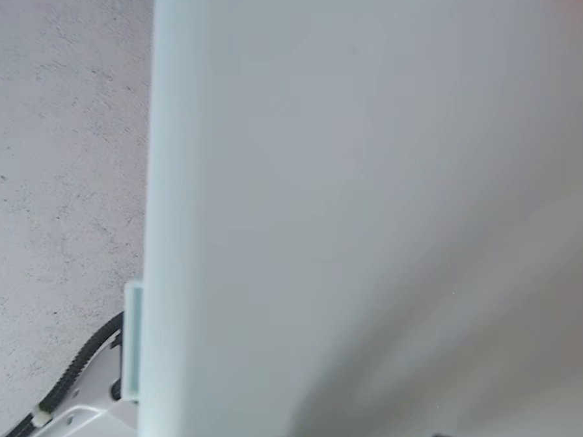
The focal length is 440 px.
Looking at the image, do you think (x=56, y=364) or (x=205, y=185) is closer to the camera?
(x=205, y=185)

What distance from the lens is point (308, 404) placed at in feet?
0.33

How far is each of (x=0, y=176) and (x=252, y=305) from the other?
0.71 meters

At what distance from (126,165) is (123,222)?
8.4 centimetres

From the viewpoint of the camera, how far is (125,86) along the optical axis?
2.390 ft

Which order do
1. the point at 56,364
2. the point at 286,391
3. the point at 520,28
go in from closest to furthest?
the point at 520,28, the point at 286,391, the point at 56,364

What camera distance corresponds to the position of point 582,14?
7.7 centimetres

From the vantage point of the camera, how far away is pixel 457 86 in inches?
3.19

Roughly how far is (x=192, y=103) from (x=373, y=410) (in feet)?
0.24

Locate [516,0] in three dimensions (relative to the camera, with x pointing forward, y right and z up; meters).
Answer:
(0.076, 0.044, 0.039)

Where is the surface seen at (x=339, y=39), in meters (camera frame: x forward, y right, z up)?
(0.079, 0.009, 0.031)

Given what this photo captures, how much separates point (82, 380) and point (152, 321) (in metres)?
0.30

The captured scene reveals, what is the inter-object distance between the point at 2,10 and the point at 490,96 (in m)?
0.76

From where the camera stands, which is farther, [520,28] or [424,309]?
[424,309]

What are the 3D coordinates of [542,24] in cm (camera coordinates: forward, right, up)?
(7.8, 5.0, 3.6)

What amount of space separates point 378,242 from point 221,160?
3.5cm

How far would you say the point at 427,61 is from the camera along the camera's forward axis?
0.261 feet

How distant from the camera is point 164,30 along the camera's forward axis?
81 mm

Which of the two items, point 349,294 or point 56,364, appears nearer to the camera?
point 349,294

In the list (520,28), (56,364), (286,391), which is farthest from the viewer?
(56,364)

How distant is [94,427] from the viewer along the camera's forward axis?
340 millimetres

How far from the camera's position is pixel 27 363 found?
72.3cm

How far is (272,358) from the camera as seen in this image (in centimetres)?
9.6
